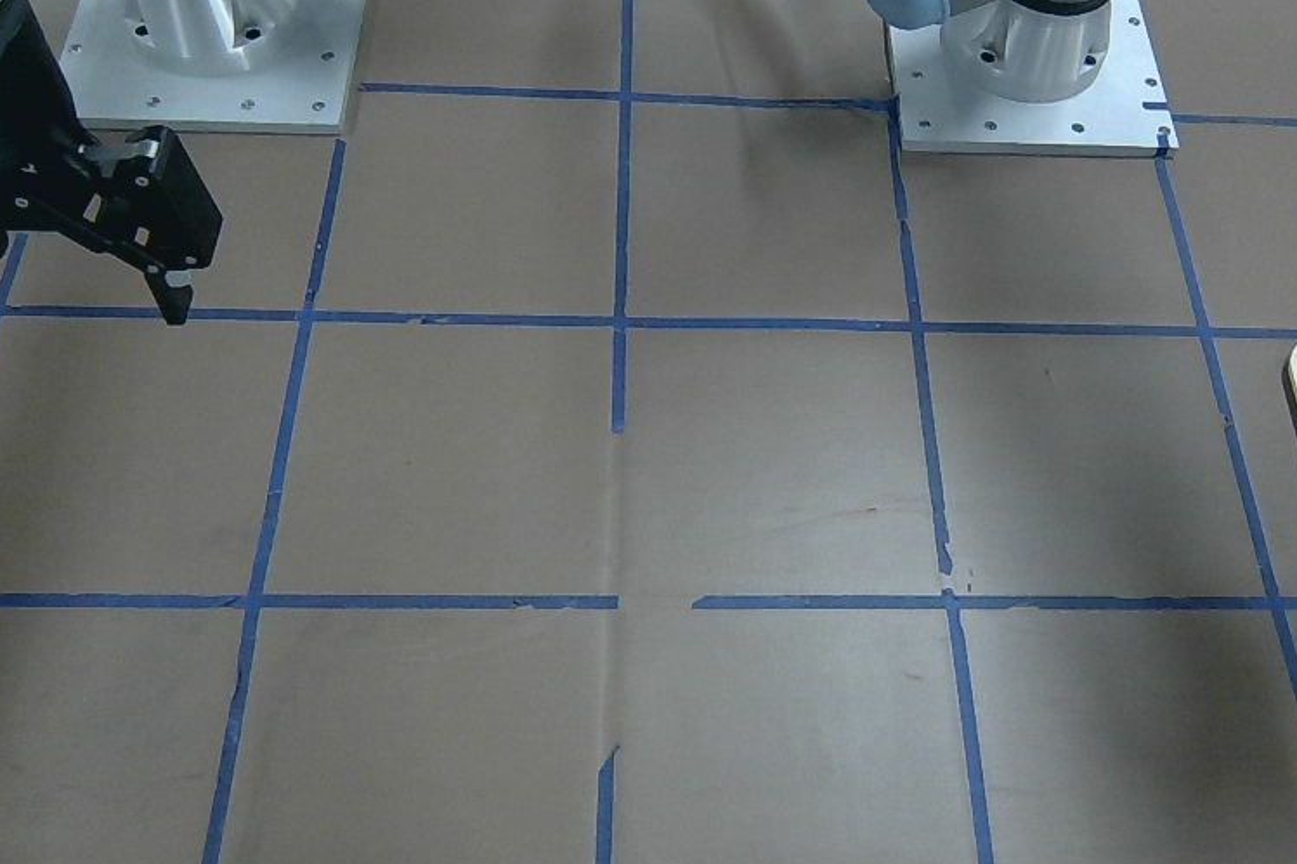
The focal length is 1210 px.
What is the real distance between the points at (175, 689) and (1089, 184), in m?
0.834
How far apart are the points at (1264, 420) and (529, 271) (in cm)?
59.9
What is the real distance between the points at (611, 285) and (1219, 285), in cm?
51.3
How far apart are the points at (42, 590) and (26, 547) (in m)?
0.041
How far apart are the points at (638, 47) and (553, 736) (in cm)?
64.1
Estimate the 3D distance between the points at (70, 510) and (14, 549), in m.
0.043
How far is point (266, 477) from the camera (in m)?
0.893
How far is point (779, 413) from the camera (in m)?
0.935
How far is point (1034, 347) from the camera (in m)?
0.975
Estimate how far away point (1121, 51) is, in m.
1.131
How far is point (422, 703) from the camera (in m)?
0.809
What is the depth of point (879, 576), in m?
0.870
